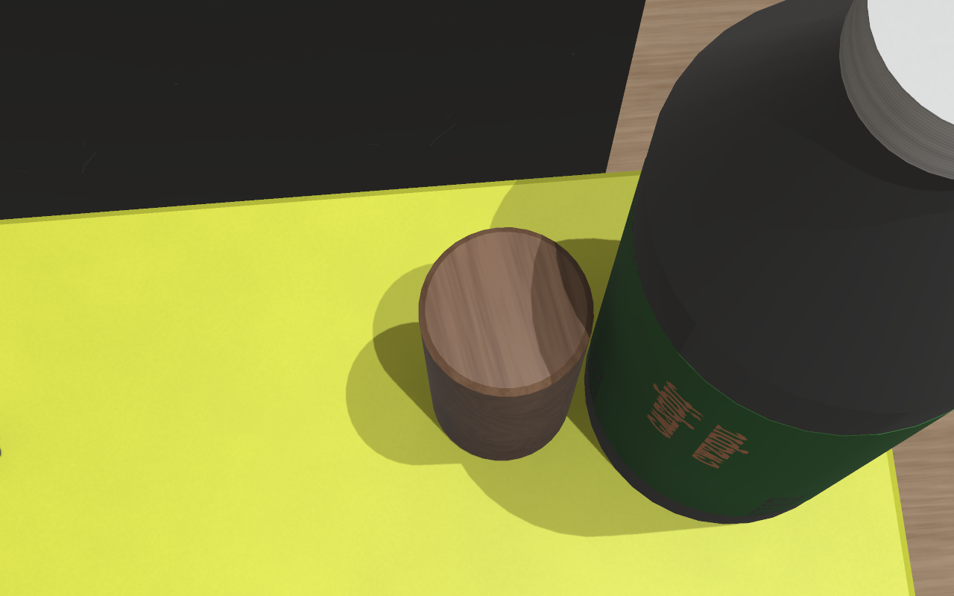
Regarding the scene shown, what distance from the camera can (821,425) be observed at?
0.718ft

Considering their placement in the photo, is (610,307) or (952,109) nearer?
(952,109)

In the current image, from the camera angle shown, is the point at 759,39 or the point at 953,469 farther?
the point at 953,469

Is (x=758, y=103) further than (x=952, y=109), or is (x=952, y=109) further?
(x=758, y=103)

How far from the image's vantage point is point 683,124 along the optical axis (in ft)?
0.69

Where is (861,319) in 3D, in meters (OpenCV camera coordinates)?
(0.051, 0.003, 0.193)

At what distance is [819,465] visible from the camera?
0.830 ft

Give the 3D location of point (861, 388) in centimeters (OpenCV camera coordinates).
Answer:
(5.3, 1.3, 20.2)

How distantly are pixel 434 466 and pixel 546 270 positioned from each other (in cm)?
8.3

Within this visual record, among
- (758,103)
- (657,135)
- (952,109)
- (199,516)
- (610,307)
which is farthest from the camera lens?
(199,516)

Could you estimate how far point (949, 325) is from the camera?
0.19 meters

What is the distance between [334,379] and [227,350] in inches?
1.04

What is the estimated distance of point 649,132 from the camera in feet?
4.23

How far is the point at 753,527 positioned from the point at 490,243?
107 millimetres

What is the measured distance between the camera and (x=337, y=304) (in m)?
0.35

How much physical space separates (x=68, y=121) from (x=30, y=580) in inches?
21.05

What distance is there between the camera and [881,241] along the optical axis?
18.3cm

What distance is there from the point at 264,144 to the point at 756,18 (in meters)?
0.69

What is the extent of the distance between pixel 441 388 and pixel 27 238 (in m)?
0.13

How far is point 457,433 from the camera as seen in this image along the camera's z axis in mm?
321

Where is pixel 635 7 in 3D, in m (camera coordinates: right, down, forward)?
(0.081, -0.148, 0.744)

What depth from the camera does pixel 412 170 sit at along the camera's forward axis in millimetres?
944

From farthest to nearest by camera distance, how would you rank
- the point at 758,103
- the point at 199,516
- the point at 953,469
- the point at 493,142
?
the point at 953,469
the point at 493,142
the point at 199,516
the point at 758,103
